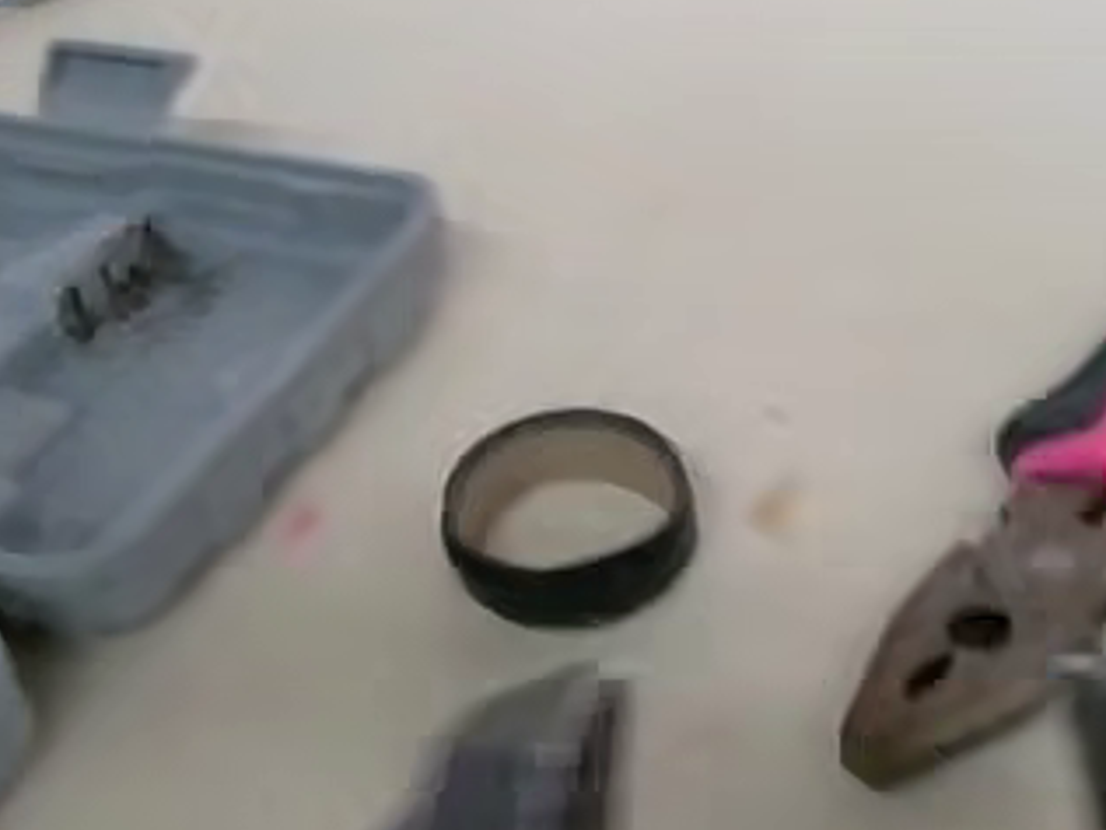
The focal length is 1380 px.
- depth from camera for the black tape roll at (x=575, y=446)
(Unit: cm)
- approximately 24 cm
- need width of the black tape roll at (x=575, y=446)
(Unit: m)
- approximately 0.04 m
